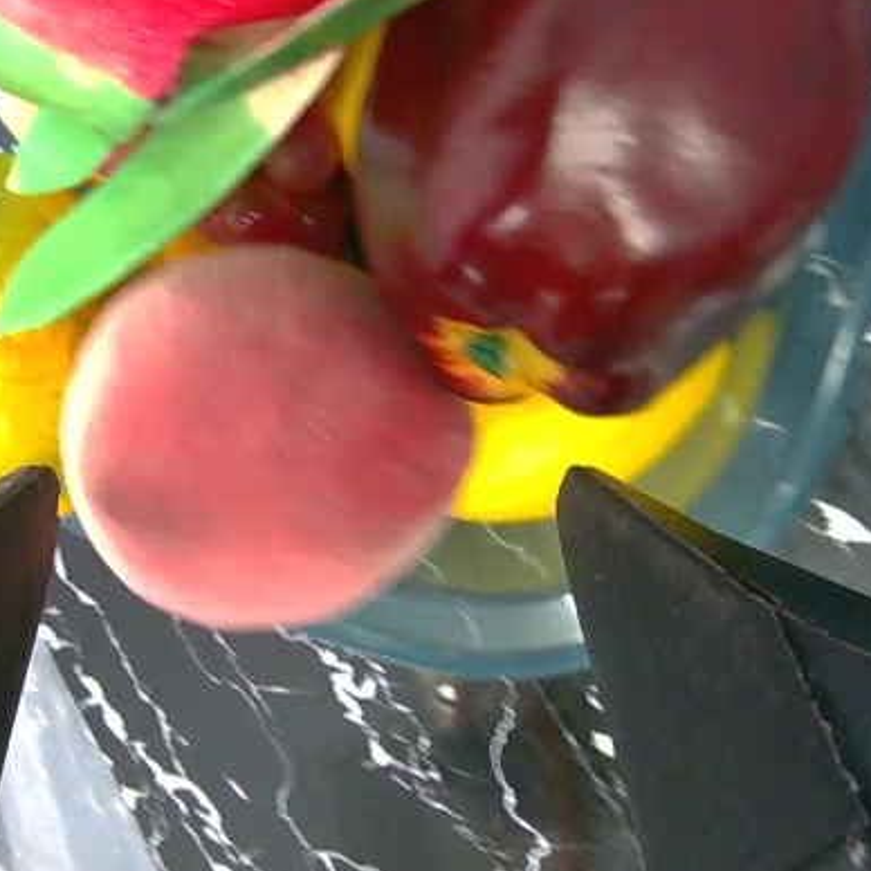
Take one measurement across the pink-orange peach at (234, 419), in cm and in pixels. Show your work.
Real size: about 7.1 cm
Edge pixels: (128, 288), (375, 591)
Size in pixels = sqrt((375 - 128)^2 + (591 - 288)^2) = 391 px
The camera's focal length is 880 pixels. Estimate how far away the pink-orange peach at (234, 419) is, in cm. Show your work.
Depth = focal length * real size / size in pixels = 880 * 7.1 / 391 = 16.0 cm
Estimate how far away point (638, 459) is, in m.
0.178
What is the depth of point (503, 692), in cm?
26.4
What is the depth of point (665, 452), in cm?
17.9
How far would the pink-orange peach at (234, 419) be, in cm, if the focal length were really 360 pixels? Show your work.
Depth = focal length * real size / size in pixels = 360 * 7.1 / 391 = 6.5 cm
